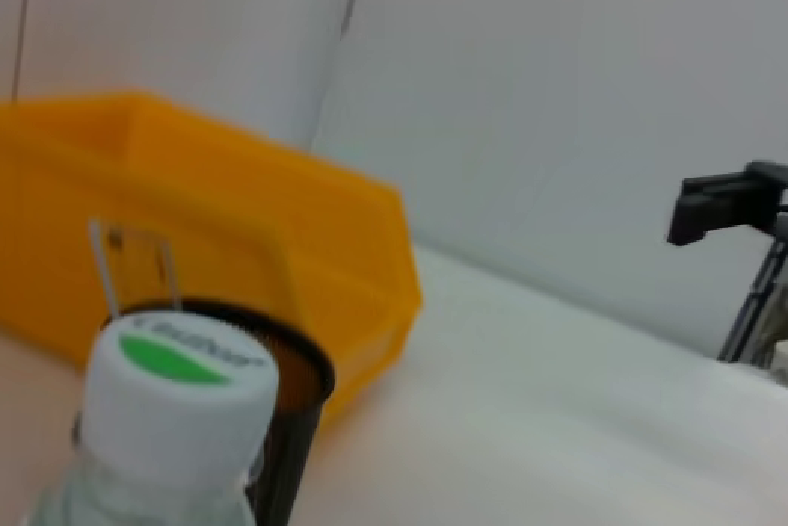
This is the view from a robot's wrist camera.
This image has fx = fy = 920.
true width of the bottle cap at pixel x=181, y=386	1.2 inches
